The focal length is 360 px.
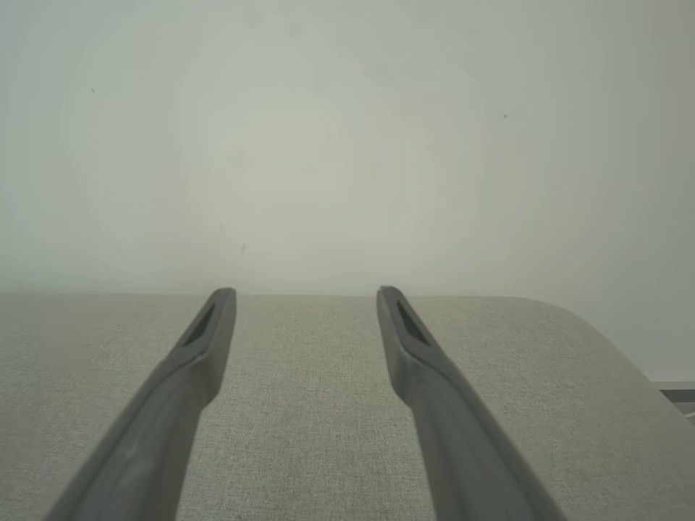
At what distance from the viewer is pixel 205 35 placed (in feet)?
1.35

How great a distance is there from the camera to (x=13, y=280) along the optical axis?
557 mm

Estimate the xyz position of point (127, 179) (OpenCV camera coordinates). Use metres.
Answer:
(-0.318, -0.118, 0.487)

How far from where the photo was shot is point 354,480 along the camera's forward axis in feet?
0.74

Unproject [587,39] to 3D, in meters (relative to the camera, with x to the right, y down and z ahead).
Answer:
(0.275, -0.254, 0.419)

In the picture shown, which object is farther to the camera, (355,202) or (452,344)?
(355,202)

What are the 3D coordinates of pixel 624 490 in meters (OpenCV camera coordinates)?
(0.178, 0.148, 0.235)

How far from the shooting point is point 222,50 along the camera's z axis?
0.42 metres

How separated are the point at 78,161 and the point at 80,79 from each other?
0.367 ft

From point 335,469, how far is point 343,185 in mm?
358

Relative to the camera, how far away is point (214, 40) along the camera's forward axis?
41.4 centimetres

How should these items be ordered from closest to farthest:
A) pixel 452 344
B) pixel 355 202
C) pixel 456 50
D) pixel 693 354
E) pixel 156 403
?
1. pixel 156 403
2. pixel 452 344
3. pixel 456 50
4. pixel 355 202
5. pixel 693 354

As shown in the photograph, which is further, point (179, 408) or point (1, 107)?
point (1, 107)

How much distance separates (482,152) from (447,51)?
132 millimetres

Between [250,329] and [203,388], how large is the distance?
27.3 cm

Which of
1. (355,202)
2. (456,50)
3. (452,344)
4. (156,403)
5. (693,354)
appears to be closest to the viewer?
(156,403)

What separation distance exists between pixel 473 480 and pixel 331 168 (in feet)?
1.50

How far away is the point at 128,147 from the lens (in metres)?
0.47

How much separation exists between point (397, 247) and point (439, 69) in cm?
23.7

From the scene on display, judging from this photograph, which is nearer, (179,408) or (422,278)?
(179,408)

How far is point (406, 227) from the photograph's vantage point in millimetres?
526

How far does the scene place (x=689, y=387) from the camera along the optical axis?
0.67 m

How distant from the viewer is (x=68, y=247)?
20.93 inches
